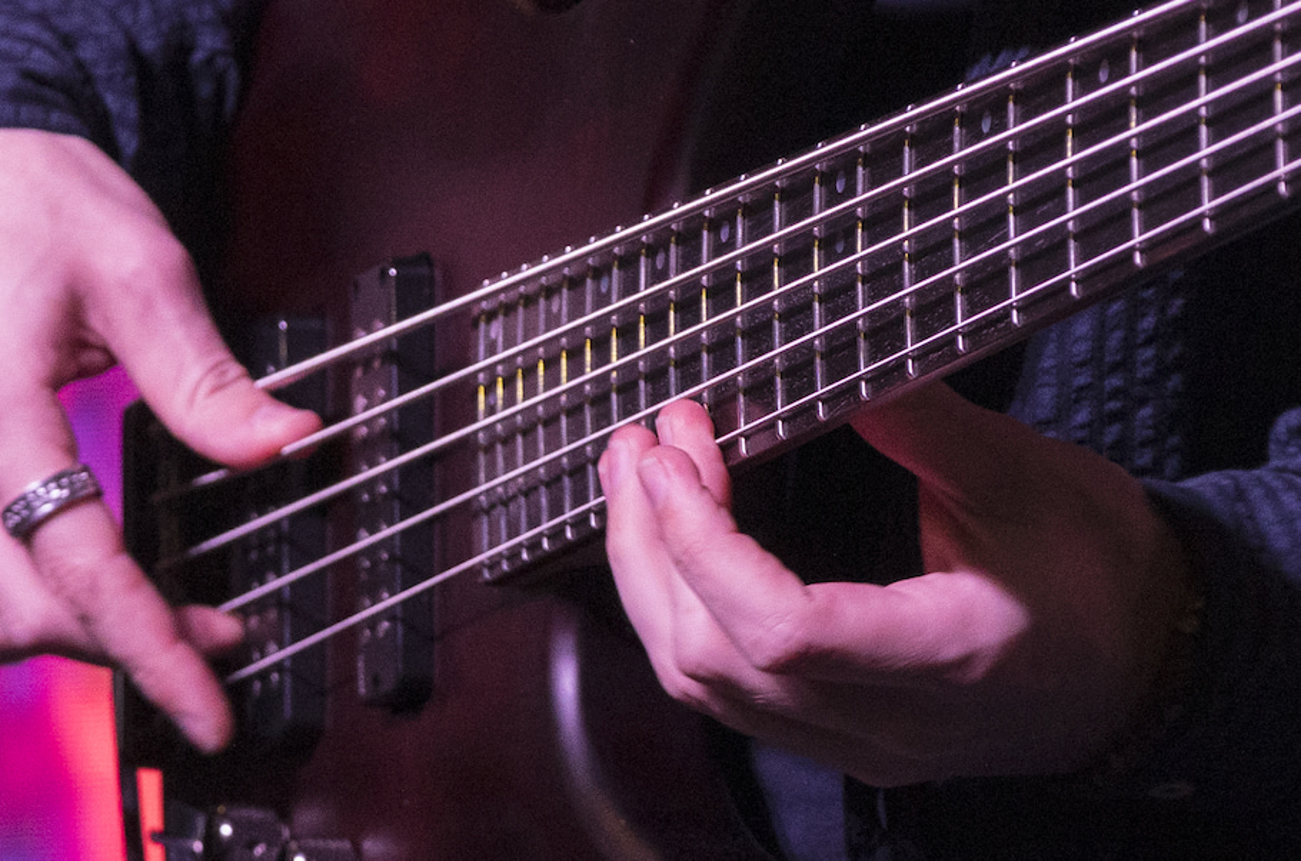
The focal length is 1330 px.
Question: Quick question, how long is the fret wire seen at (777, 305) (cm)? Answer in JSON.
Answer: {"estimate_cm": 6.1}

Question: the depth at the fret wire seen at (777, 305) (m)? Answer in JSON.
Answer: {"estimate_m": 0.327}

